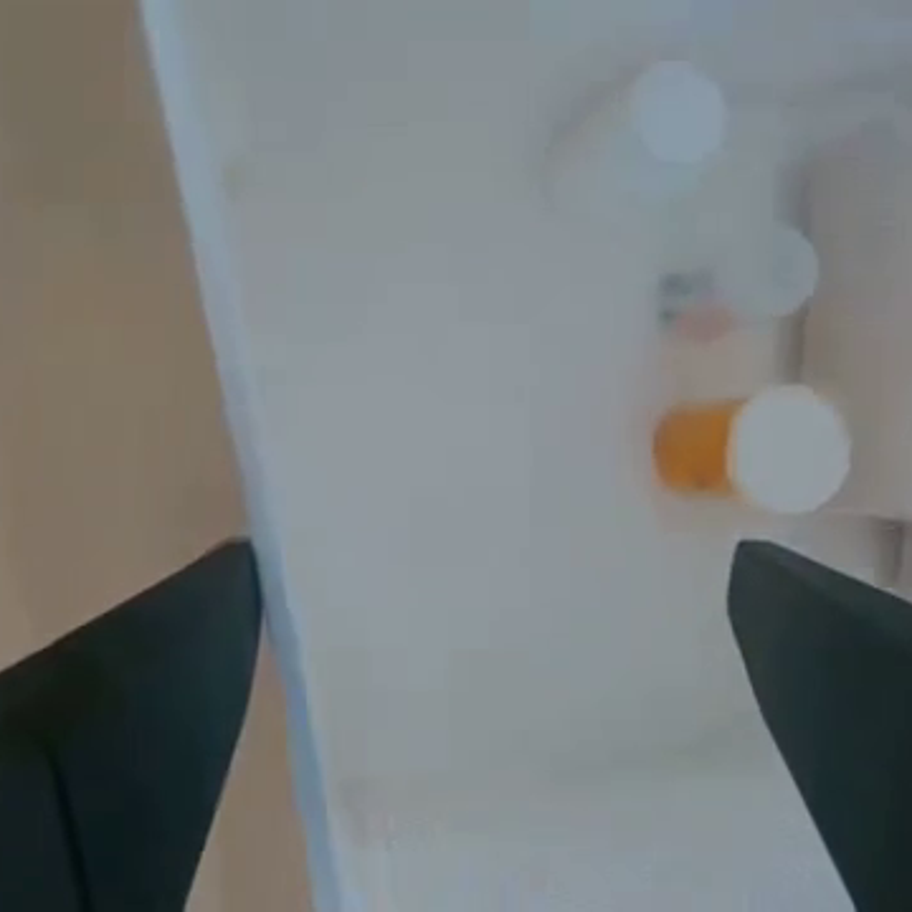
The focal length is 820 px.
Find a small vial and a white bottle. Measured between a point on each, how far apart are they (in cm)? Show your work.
Small vial: pixel (741, 267), depth ~ 33.6 cm
White bottle: pixel (675, 115), depth ~ 28.1 cm
Difference across the image ~ 6.0 cm
Depth difference = 33.6 - 28.1 = 5.5 cm
Distance = sqrt(difference across the image**2 + depth difference**2) = sqrt(6.0**2 + 5.5**2) = 8.1 cm
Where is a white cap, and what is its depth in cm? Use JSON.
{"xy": [751, 454], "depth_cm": 29.0}
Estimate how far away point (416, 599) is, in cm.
32.1
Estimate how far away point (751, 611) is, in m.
0.10
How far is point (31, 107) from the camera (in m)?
0.30
